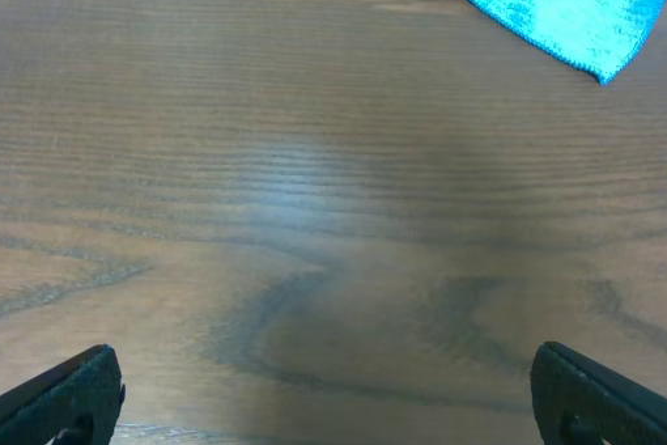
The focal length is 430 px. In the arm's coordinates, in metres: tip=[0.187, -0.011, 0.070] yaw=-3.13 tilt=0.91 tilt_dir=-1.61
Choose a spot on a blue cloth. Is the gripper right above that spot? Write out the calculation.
Blue cloth: pixel (589, 24)
Where the gripper would land: (304, 404)
Error right in the picture ~ 0.182 m
Error up in the picture ~ 0.233 m
Picture right, in the arm's axes = (cos(yaw), sin(yaw)) = (cos(-3.13), sin(-3.13)) = (-1.000, -0.012)
Picture up, in the arm's axes = (-sin(yaw), cos(yaw)) = (0.012, -1.000)
Move = error right * picture right + error up * picture up = 0.182 * (-1.000, -0.012) + 0.233 * (0.012, -1.000) = (-0.179, -0.235) m
Goal = tip + move = (0.187, -0.011) + (-0.179, -0.235) = (0.008, -0.246) m
Length of the move = sqrt((-0.179)**2 + (-0.235)**2) = 0.295 m
Lined up (within 0.02 m)? 0.295 >= 0.02, so no
